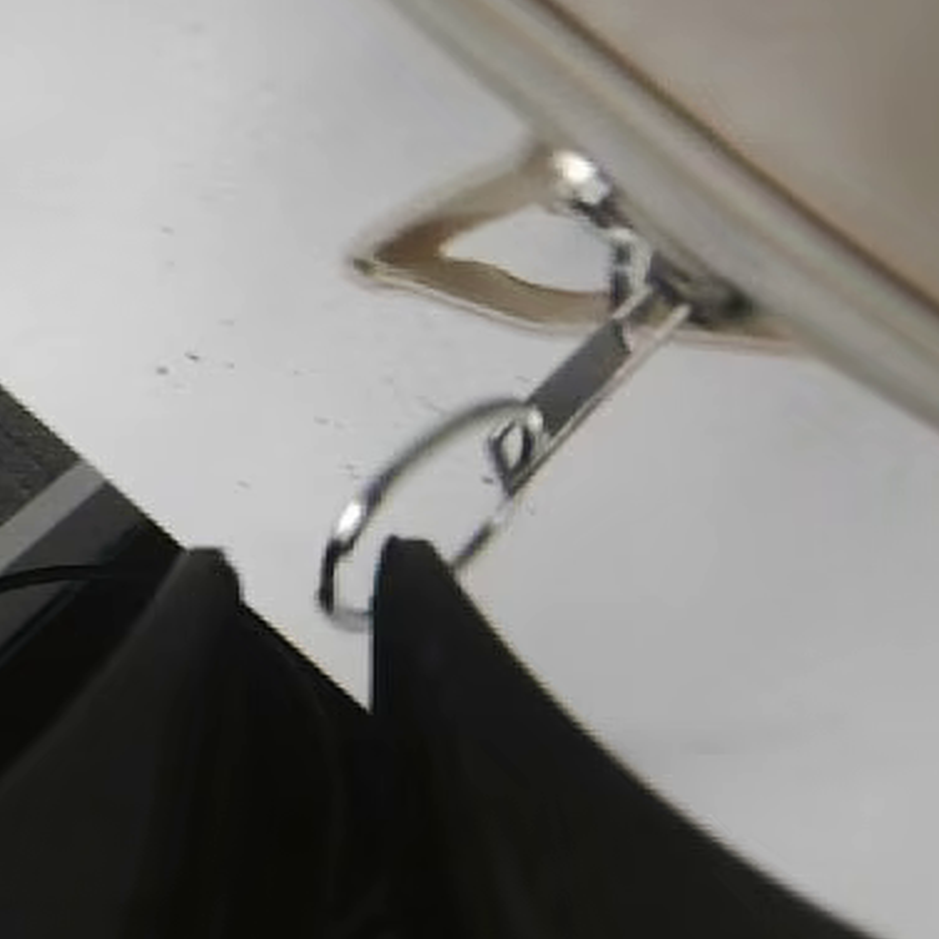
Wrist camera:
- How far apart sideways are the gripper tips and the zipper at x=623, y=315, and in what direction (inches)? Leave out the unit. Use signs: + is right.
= 2.6
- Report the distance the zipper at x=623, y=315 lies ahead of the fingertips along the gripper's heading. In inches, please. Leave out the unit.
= 5.0
